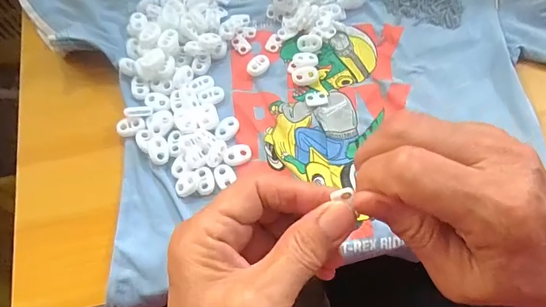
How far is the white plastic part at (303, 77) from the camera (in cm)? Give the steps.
Endpoints: (291, 76), (319, 76)
True span ≈ 2.4 cm
Span in pixels = 319 − 291 = 28 px
Focal length ≈ 370 px
Distance = focal length × true span ÷ span in pixels = 370 × 2.4 ÷ 28 = 31.7 cm
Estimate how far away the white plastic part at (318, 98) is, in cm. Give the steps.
Endpoints: (304, 99), (328, 99)
True span ≈ 2.0 cm
Span in pixels = 328 − 304 = 24 px
Distance = focal length × true span ÷ span in pixels = 370 × 2.0 ÷ 24 = 30.8 cm
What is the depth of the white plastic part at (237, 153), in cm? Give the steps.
Endpoints: (223, 155), (251, 155)
True span ≈ 2.3 cm
Span in pixels = 251 − 223 = 28 px
Distance = focal length × true span ÷ span in pixels = 370 × 2.3 ÷ 28 = 30.4 cm
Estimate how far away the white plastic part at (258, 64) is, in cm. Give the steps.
Endpoints: (267, 56), (249, 74)
True span ≈ 2.2 cm
Span in pixels = √((267 − 249)² + (74 − 56)²) = 25 px
Distance = focal length × true span ÷ span in pixels = 370 × 2.2 ÷ 25 = 32.6 cm
